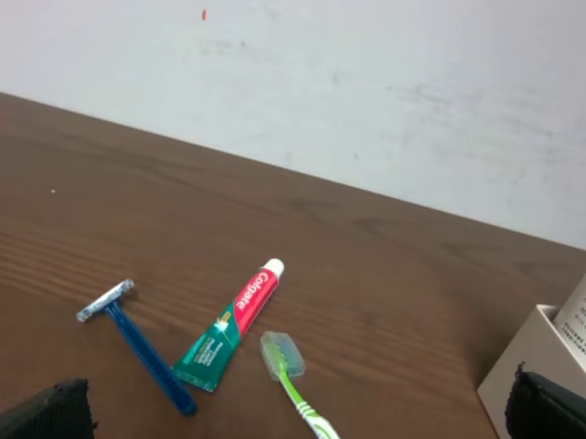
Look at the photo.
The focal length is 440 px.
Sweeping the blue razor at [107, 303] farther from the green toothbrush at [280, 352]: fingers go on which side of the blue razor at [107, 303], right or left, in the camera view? right
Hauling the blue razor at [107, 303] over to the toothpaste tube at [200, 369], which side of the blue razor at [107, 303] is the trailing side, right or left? left
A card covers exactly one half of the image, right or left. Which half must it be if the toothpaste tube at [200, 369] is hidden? left
